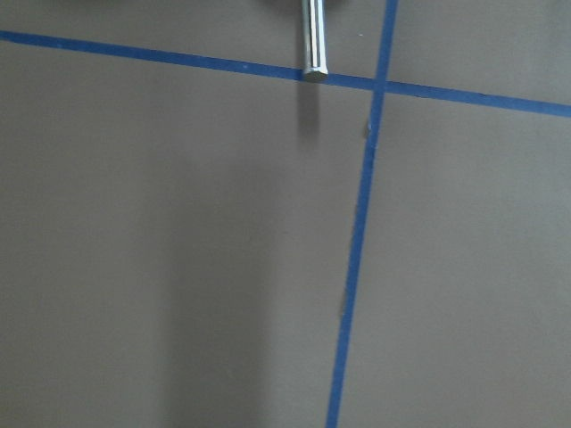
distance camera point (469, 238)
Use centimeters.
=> About 35.3 centimeters from the camera.
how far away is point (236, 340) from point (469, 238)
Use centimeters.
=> About 22.0 centimeters.
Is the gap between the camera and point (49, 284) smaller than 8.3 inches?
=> No
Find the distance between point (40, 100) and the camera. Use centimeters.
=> Its depth is about 37.1 centimeters.
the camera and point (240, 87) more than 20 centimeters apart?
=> Yes
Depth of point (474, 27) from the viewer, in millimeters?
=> 354 millimeters from the camera.
